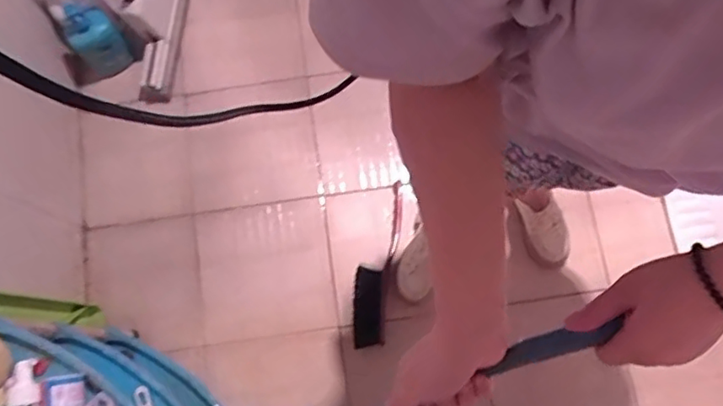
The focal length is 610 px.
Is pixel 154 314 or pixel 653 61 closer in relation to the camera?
pixel 653 61

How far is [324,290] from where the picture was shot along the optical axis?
52.57 inches

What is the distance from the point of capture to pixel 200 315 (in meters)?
1.350

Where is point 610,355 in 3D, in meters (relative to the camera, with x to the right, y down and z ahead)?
(0.190, 0.116, 0.464)

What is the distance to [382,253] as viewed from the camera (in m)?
1.348

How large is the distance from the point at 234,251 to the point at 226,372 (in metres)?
0.268

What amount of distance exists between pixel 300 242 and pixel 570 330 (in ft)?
3.145

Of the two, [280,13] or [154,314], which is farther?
[280,13]

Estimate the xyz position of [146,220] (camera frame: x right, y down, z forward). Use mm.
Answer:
(-506, 41, 1430)

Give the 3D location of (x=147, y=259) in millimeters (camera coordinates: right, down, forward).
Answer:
(-494, 129, 1402)

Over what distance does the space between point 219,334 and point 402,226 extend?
1.530 ft

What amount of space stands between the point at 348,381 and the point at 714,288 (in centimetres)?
91.1

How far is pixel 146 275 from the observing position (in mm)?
1381

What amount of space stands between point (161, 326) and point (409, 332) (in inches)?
21.19

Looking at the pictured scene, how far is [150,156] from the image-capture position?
4.367 feet

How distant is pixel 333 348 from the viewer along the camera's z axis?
4.245 feet

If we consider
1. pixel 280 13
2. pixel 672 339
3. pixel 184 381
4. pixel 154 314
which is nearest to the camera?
pixel 672 339

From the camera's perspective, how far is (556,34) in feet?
0.945

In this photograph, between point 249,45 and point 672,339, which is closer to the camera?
point 672,339

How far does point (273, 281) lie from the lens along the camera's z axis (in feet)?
4.490

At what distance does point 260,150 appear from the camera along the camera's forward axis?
137.9 centimetres

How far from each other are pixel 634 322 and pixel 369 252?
928 millimetres

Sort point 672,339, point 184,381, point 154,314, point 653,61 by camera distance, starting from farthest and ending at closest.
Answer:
point 154,314 → point 184,381 → point 672,339 → point 653,61
